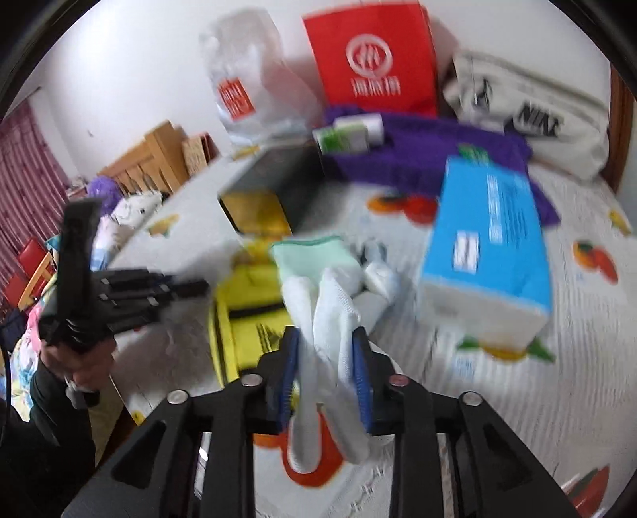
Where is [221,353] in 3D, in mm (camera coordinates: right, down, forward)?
(-69, 55, 148)

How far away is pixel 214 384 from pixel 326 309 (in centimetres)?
12.1

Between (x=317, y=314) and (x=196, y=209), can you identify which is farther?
(x=196, y=209)

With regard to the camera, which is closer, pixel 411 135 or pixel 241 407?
pixel 241 407

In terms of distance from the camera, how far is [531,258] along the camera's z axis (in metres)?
0.11

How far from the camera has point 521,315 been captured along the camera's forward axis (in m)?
0.10

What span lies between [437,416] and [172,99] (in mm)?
1126

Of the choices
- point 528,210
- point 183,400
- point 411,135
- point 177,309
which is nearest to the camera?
point 183,400

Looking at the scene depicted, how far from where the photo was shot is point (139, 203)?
104.3cm

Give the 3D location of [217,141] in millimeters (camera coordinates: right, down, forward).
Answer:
(-395, -481, 760)

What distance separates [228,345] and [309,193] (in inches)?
7.55

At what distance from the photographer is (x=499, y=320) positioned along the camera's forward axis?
0.385 feet

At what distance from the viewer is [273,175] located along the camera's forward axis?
0.764 feet

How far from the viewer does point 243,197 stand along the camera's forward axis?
229mm

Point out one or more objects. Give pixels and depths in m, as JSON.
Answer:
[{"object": "white glove", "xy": [330, 318], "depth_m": 0.120}]

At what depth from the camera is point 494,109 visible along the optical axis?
10.41 inches

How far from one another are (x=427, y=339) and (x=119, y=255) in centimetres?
51.0

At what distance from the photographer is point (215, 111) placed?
65.5cm
